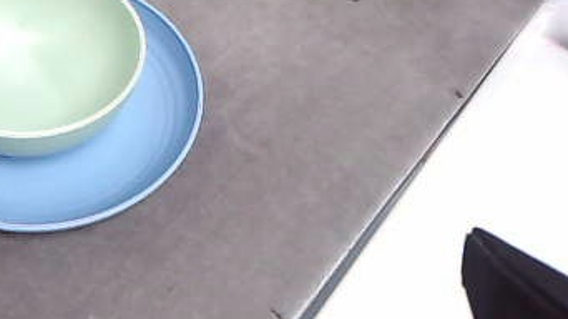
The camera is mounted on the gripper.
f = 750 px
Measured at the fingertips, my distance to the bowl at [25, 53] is 39.9 cm.
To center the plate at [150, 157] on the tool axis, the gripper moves 2.4 cm to the left and 14.2 cm down.
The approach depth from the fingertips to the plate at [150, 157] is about 31.3 cm.
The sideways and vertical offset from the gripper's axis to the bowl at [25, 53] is 10.9 cm to the left and 9.4 cm down.
